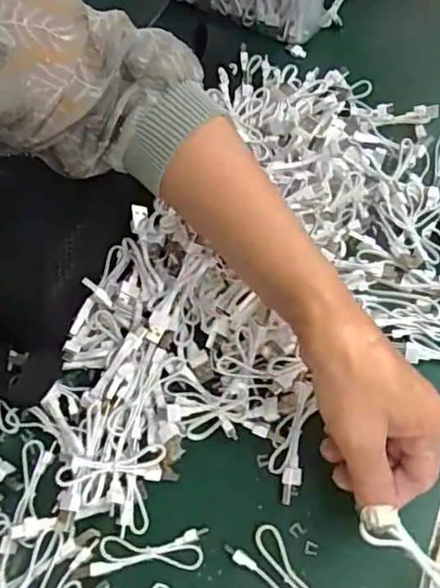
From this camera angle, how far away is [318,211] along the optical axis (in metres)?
0.42

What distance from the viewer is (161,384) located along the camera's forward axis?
1.349 ft

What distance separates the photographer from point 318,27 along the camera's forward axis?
1.818 ft

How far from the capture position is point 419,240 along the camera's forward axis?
438 millimetres

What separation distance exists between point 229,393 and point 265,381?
0.086 feet

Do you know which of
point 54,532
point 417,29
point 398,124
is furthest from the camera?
point 417,29

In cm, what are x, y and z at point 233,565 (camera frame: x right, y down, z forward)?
(1.0, 16.4, 37.2)

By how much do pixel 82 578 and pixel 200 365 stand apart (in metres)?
0.15

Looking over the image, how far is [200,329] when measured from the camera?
42.3 cm

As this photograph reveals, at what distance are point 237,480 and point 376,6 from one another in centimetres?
47.9

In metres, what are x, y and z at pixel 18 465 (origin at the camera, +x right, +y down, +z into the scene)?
(-0.132, 0.113, 0.415)

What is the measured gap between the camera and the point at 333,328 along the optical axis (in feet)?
0.99

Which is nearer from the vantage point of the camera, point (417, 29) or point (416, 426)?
point (416, 426)

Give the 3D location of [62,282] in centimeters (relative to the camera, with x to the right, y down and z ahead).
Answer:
(-11.0, -1.0, 43.0)

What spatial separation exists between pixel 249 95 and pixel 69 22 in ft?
0.67

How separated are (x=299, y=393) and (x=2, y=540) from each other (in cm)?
20.3

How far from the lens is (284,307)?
0.33 meters

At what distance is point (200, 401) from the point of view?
400 mm

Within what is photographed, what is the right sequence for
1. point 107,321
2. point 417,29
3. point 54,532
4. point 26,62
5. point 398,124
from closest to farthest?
1. point 26,62
2. point 54,532
3. point 107,321
4. point 398,124
5. point 417,29

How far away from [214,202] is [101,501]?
20.1 centimetres

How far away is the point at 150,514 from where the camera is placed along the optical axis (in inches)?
15.29

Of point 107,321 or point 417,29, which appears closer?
point 107,321

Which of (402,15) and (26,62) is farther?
(402,15)
